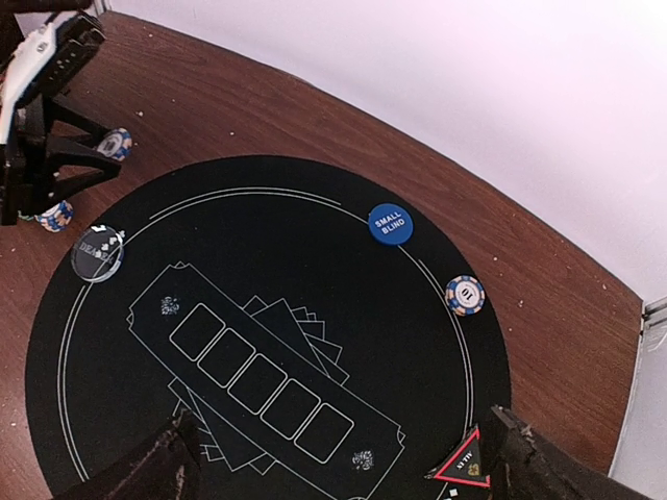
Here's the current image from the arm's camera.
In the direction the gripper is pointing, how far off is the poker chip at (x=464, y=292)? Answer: 225 millimeters.
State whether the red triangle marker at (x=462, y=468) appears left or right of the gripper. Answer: Right.
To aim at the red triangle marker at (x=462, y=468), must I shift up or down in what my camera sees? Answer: Down.
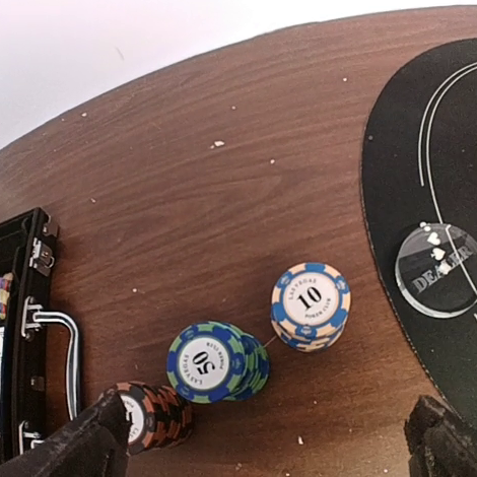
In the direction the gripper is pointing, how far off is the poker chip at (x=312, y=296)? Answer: 81 millimeters.
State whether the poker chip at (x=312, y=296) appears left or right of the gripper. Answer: Right.
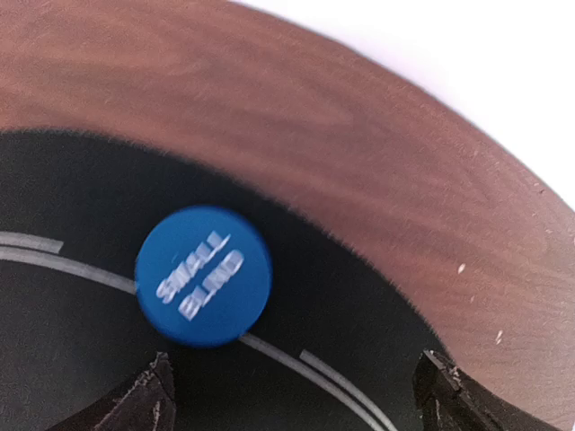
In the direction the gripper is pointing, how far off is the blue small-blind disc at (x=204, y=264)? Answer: 24 millimeters.
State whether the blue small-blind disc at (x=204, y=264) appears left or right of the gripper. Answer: Left.
